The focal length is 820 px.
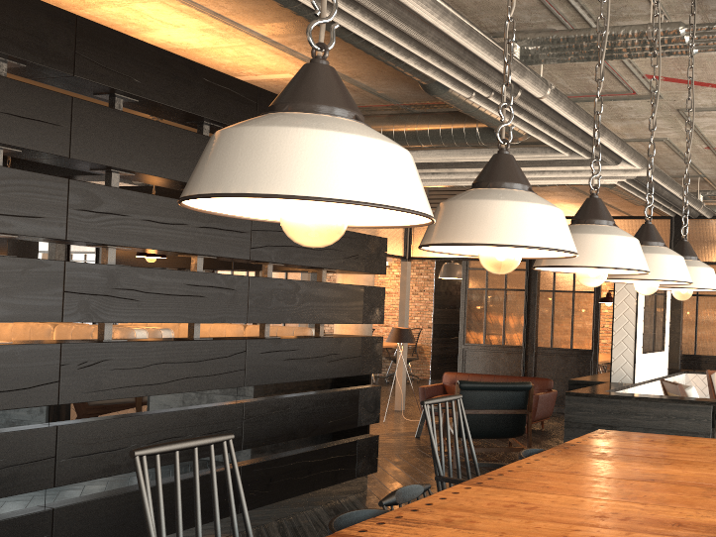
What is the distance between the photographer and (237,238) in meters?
5.36

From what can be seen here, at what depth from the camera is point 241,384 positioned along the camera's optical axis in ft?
17.7

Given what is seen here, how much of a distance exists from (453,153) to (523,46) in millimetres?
2655

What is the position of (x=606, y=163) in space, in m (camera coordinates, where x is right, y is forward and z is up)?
(2.03, 6.71, 0.90)

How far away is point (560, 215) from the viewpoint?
1.78 m

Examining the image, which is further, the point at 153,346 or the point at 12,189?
the point at 153,346

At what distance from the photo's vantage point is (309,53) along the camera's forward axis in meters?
5.93

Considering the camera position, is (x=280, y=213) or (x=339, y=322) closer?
(x=280, y=213)

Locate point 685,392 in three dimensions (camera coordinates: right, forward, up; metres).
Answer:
(2.53, 6.09, -0.98)

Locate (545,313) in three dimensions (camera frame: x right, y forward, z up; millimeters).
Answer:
(2657, 11813, -643)

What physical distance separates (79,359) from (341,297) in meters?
2.08

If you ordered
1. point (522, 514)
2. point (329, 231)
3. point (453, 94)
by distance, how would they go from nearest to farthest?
1. point (329, 231)
2. point (522, 514)
3. point (453, 94)

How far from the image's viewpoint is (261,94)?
18.1 feet

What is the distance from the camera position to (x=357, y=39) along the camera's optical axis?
4489mm

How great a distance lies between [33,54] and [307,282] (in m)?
2.17

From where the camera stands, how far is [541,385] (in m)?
9.93

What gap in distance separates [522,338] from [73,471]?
8353mm

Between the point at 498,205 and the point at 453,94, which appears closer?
the point at 498,205

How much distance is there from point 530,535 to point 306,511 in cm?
388

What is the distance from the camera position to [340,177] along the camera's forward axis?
3.80ft

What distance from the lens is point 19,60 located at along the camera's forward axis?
4.31 metres

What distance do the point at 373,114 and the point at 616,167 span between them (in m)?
2.07

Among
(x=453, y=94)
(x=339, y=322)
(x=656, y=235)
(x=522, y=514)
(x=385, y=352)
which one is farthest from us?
(x=385, y=352)
